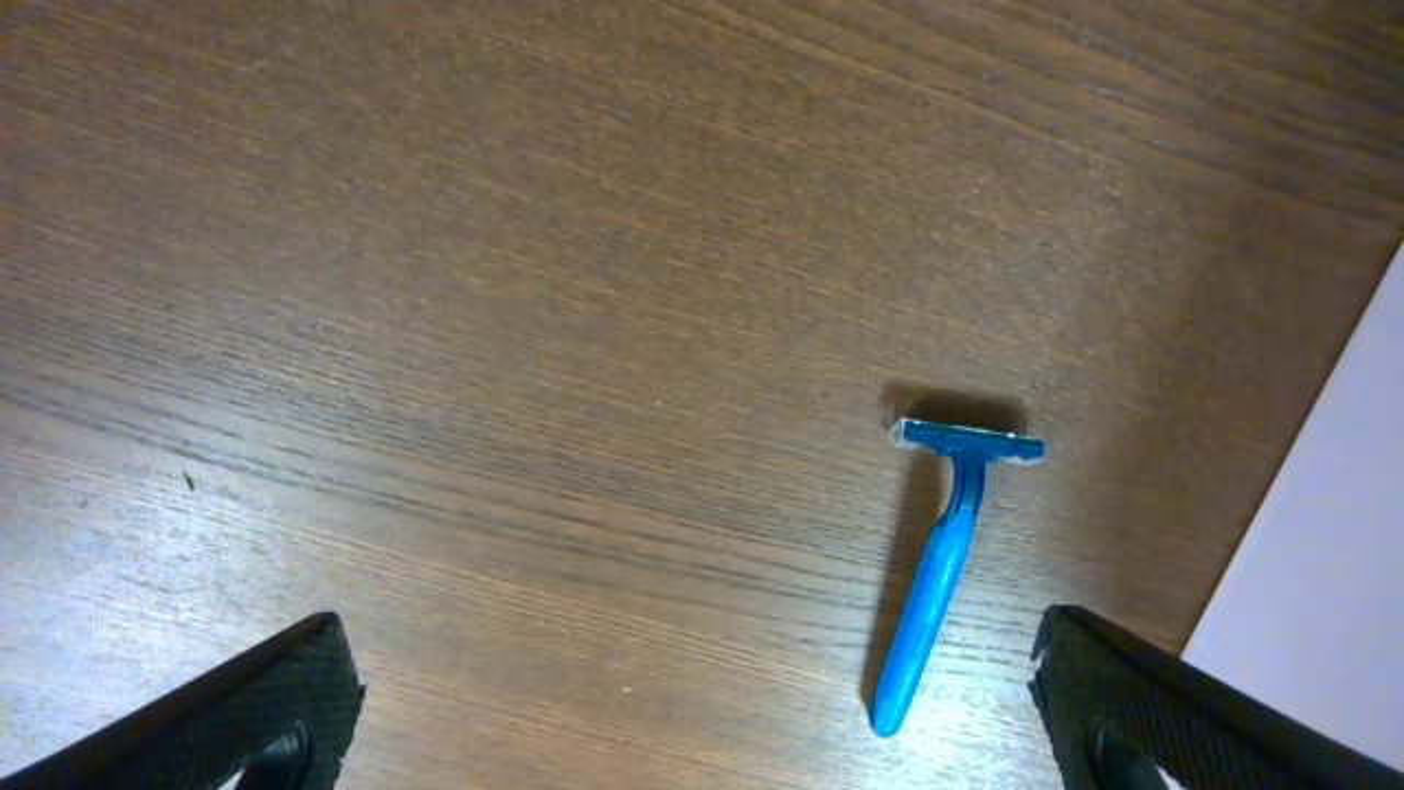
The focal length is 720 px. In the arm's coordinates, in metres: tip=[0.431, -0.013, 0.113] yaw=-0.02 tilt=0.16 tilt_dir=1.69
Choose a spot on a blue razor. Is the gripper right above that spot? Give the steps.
Blue razor: at (972, 446)
Where the gripper would land: (710, 389)
Gap right in the image ≈ 0.075 m
Gap up in the image ≈ -0.012 m
Image right, in the arm's axes = (cos(yaw), sin(yaw)) = (cos(-0.02), sin(-0.02)) = (1.000, -0.020)
Image up, in the arm's axes = (-sin(yaw), cos(yaw)) = (0.020, 1.000)
Move = gap right × image right + gap up × image up = 0.075 × (1.000, -0.020) + (-0.012) × (0.020, 1.000) = (0.075, -0.013) m
Target = tip + move = (0.431, -0.013) + (0.075, -0.013) = (0.506, -0.026) m
Distance to move = √(0.075² + (-0.013)²) = 0.076 m
Lined up (within 0.02 m)? 0.076 ≥ 0.02, so no
